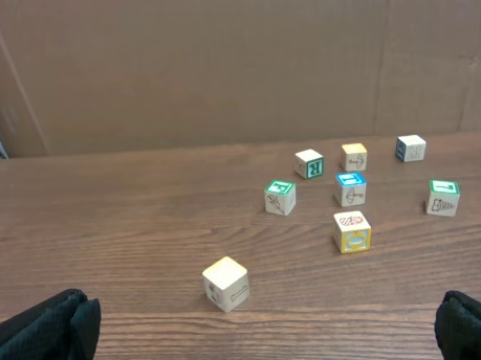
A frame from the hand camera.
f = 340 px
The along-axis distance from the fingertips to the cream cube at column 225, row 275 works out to 6 in.
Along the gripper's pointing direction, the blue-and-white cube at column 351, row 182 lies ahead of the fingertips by 12 in.
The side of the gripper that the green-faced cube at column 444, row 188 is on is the right.
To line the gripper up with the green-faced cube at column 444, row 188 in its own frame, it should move 8 in right and 4 in down.
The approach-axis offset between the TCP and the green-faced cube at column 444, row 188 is 11 in.
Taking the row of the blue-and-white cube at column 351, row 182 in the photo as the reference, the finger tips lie below it.
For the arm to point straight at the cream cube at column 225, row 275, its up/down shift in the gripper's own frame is 5 in down.
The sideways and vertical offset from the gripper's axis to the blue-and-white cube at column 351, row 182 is 5 in right and 4 in down.
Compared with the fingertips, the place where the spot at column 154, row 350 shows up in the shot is lower.
